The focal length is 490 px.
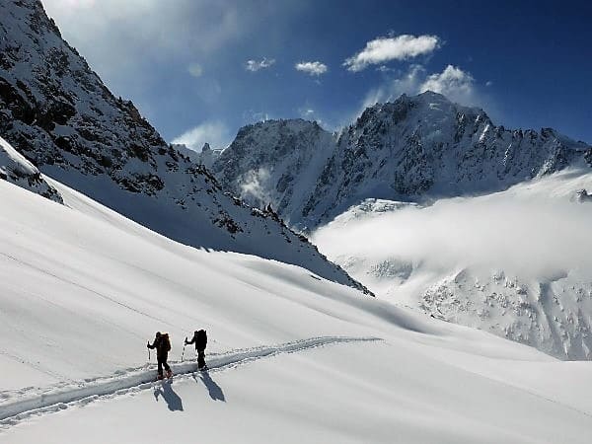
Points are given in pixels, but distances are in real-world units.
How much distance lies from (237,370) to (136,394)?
4.27 metres

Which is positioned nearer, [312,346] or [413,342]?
[312,346]

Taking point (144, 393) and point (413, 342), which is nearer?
point (144, 393)

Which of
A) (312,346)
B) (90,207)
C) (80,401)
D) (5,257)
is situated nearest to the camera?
(80,401)

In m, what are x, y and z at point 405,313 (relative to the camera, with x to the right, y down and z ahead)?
(15.29, 12.80, 68.50)

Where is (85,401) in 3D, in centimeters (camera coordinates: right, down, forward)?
(-423, 359, 980)

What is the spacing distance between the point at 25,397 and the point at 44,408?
41cm

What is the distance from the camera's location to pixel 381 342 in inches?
1182

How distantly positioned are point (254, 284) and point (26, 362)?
3270 centimetres

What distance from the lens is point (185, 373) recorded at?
44.1 feet

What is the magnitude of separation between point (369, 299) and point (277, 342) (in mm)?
45391

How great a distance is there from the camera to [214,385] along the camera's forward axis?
12.9 meters

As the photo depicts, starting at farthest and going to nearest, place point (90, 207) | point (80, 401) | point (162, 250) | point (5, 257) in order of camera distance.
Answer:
point (90, 207)
point (162, 250)
point (5, 257)
point (80, 401)

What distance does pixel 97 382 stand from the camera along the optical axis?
1061 cm

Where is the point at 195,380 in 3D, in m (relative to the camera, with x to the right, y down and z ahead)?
(-2.65, 4.20, 12.95)

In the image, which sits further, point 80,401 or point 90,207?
point 90,207

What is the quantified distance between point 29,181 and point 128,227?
957 centimetres

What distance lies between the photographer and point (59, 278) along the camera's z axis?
1634cm

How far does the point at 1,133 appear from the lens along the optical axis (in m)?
79.4

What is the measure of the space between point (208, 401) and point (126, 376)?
6.62 feet

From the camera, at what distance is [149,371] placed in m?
12.3

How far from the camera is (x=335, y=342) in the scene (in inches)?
995

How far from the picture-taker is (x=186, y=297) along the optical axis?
23.5m
